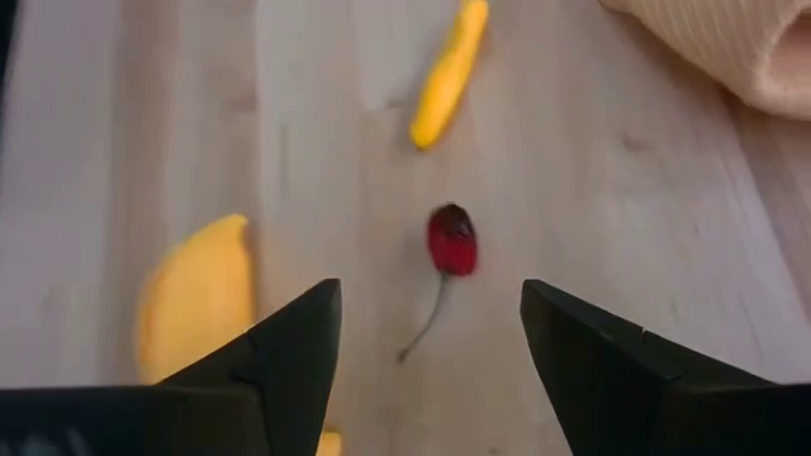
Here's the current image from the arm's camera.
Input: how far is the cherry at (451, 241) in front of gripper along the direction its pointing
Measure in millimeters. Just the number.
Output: 28
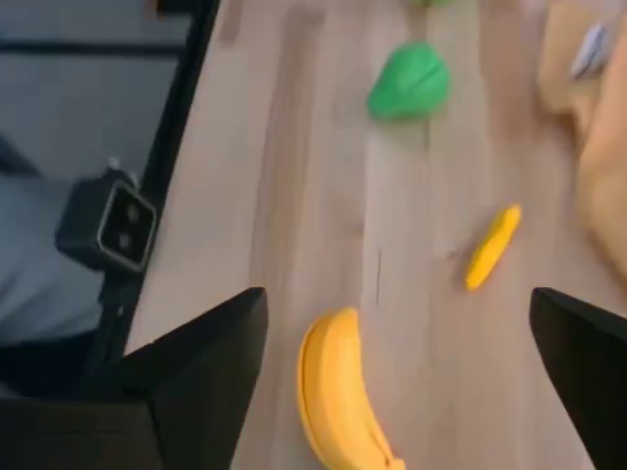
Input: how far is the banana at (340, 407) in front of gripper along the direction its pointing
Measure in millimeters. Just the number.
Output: 73
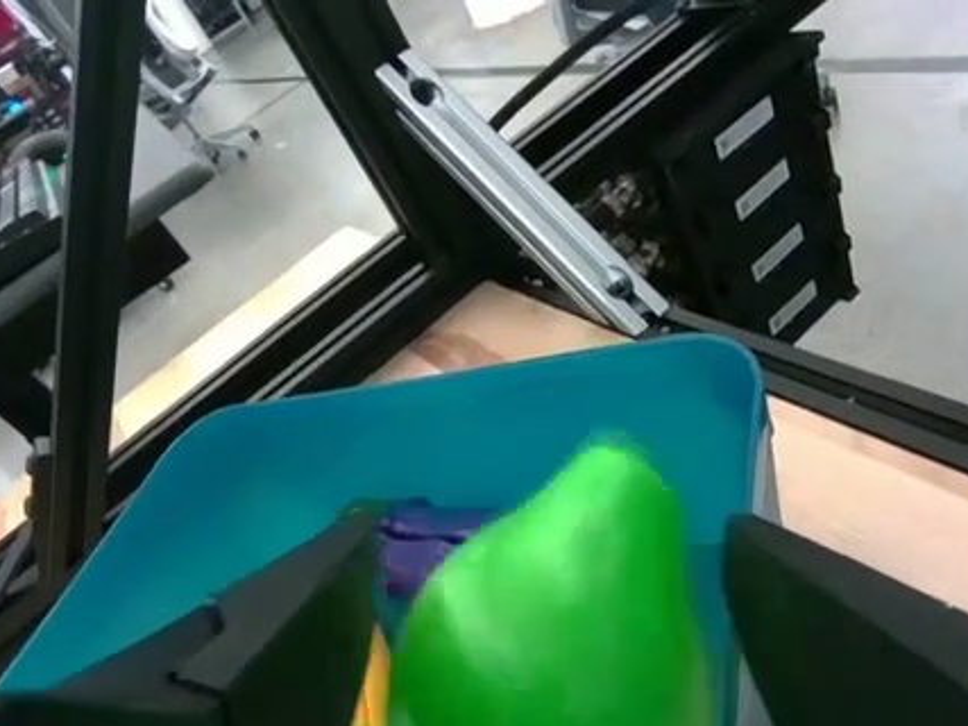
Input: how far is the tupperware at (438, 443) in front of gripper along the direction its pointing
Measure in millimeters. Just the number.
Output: 118
